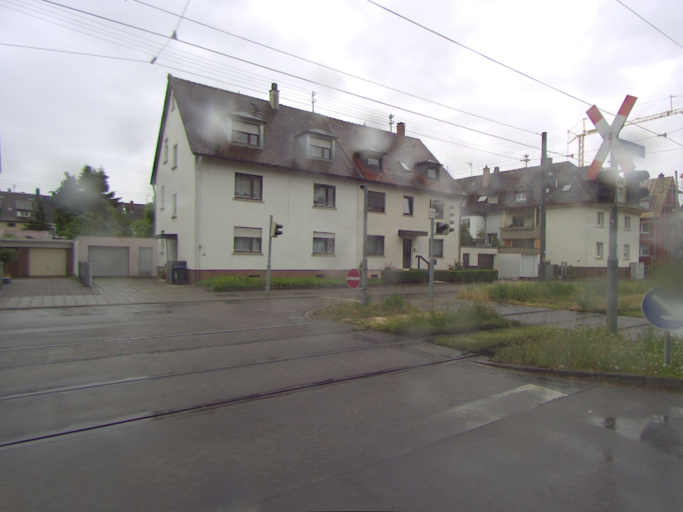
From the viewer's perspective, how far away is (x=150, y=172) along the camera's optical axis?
29.0 m

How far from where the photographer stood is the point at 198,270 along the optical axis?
21400 millimetres

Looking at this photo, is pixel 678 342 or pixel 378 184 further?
pixel 378 184

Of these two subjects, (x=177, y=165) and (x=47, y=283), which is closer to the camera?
(x=47, y=283)

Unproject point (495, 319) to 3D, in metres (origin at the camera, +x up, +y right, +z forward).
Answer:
(-1.44, 3.62, 9.75)

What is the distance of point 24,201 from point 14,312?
8872 cm

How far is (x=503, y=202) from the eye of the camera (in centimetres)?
4219

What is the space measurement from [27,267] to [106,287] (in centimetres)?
1916

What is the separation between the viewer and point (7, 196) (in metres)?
81.4

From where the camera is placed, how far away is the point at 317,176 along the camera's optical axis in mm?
25279

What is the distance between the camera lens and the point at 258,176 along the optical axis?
23308mm

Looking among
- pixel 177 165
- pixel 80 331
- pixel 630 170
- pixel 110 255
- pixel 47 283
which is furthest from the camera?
pixel 110 255

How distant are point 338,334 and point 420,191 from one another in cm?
1946

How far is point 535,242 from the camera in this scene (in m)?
40.3

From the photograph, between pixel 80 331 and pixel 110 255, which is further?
pixel 110 255

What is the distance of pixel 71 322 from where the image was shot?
9.00m

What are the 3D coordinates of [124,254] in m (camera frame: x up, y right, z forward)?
(0.11, -14.16, 28.00)

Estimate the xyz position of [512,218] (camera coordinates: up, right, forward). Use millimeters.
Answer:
(3814, 18006, 43726)

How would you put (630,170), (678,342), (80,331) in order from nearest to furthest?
1. (630,170)
2. (678,342)
3. (80,331)

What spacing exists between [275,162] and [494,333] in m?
17.9

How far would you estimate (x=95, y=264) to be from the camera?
88.8ft

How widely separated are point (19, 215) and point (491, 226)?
8290cm

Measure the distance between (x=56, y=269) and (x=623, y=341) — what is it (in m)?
36.4
